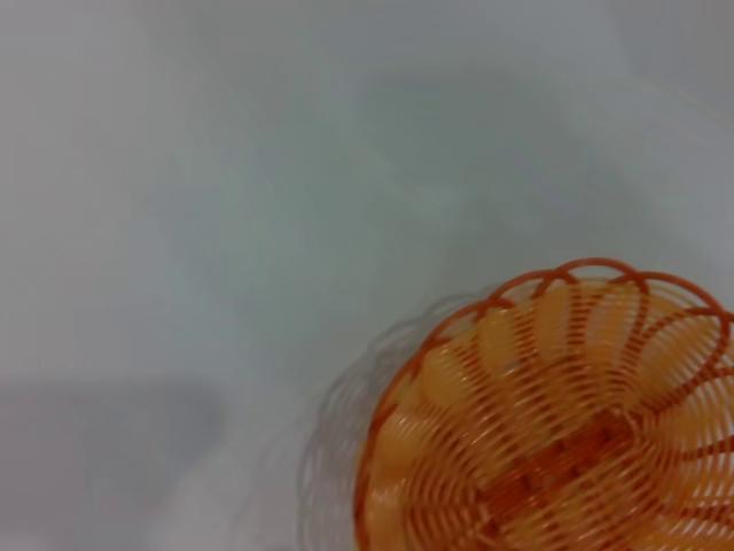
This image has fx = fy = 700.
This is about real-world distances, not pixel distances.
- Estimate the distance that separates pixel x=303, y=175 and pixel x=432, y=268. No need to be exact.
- 7 centimetres
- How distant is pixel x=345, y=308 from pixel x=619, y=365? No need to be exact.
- 12 centimetres
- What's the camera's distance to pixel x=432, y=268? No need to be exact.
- 31 centimetres
